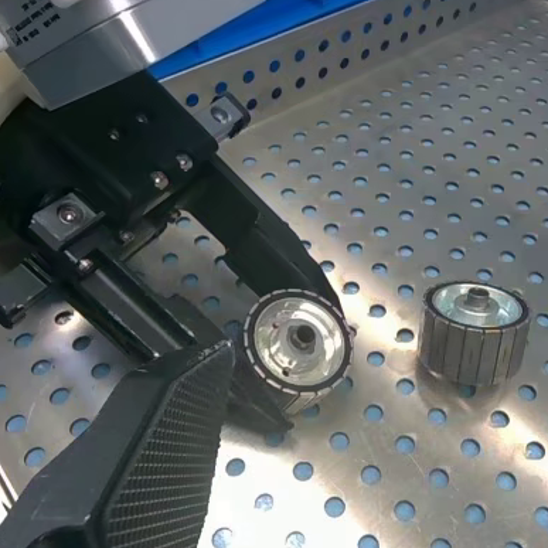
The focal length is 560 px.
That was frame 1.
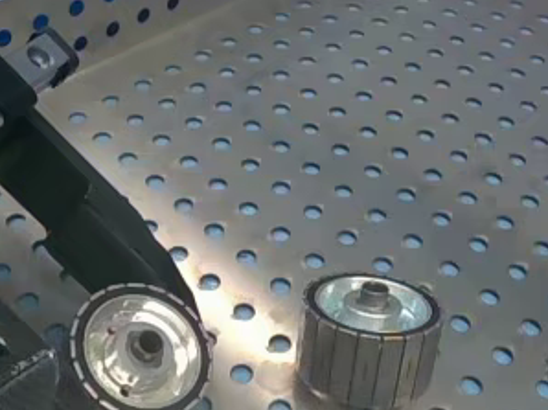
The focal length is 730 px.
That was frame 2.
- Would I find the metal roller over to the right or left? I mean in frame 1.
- right
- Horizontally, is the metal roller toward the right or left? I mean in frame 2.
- right
